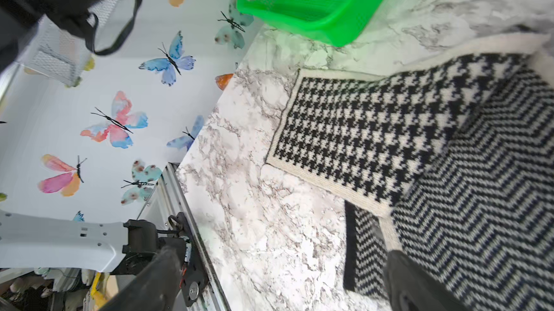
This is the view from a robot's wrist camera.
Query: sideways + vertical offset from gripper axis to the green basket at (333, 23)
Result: Correction is 85 mm right and 94 mm up.
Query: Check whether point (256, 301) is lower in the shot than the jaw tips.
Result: Yes.
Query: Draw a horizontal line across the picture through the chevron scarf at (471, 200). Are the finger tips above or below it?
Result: In the picture, the finger tips are below the chevron scarf at (471, 200).
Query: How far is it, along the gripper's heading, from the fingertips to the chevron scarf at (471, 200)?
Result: About 113 mm.
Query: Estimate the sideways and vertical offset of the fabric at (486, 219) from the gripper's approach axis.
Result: The gripper should go 207 mm right and 70 mm down.
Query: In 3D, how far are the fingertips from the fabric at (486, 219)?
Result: 239 mm, roughly.
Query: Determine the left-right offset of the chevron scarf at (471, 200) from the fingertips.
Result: My estimate is 201 mm right.
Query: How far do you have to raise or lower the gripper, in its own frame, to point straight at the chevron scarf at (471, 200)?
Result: The gripper should go 61 mm down.
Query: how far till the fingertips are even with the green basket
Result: Around 309 mm forward.
